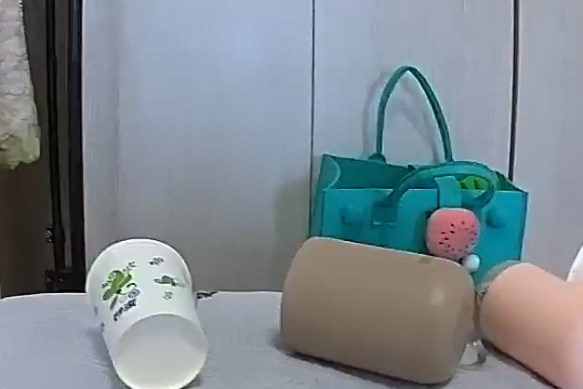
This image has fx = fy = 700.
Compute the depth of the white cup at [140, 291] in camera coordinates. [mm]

I'd say 384 millimeters.

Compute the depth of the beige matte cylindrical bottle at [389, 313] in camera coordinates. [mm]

I'd say 385 millimeters.

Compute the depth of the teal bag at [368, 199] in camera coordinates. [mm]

I'd say 865 millimeters.

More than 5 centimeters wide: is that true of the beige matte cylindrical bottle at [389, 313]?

yes

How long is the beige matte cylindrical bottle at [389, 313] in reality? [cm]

close to 11.6 centimeters

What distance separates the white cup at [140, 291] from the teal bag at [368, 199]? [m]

0.544 meters or so.

